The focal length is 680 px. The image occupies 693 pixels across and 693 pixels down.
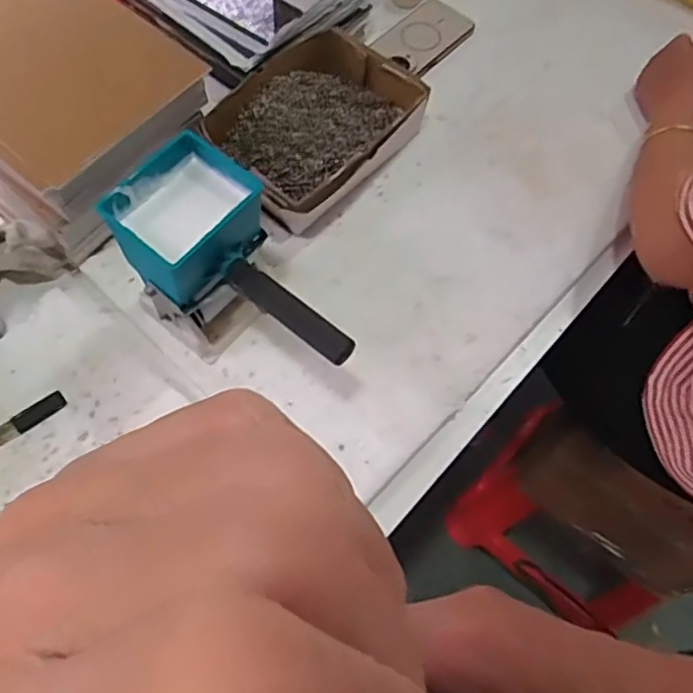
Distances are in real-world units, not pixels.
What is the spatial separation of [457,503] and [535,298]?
0.77 m

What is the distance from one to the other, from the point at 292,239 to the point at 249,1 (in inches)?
65.88

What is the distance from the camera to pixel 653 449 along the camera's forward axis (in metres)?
0.78

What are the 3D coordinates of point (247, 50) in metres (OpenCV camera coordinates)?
(-0.116, -0.345, 0.778)

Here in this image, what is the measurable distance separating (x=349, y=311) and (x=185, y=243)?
231mm

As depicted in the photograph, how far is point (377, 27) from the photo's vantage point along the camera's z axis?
97.6cm

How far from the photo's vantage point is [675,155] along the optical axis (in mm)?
768

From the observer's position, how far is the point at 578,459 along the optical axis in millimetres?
965

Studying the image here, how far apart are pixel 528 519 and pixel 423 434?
30.90 inches

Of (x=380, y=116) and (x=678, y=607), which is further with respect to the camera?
(x=678, y=607)

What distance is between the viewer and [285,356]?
691mm

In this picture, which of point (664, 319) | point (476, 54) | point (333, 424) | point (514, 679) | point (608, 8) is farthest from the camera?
point (608, 8)

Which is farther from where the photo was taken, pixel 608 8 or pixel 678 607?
pixel 678 607

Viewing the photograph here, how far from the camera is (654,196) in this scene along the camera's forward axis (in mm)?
780

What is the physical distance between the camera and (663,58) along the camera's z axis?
2.772 ft

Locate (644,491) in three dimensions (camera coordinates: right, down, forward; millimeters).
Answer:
(386, 189, 912)

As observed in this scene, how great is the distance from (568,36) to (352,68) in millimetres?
358

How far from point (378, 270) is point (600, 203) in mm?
270

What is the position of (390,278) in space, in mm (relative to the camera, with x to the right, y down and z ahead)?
(48, -76, 751)

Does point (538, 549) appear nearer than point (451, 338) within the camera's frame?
No

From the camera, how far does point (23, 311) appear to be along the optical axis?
2.426 feet

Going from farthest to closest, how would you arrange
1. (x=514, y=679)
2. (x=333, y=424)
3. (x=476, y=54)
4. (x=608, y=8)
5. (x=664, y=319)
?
(x=608, y=8)
(x=476, y=54)
(x=664, y=319)
(x=333, y=424)
(x=514, y=679)

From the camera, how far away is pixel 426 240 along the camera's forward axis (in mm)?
775
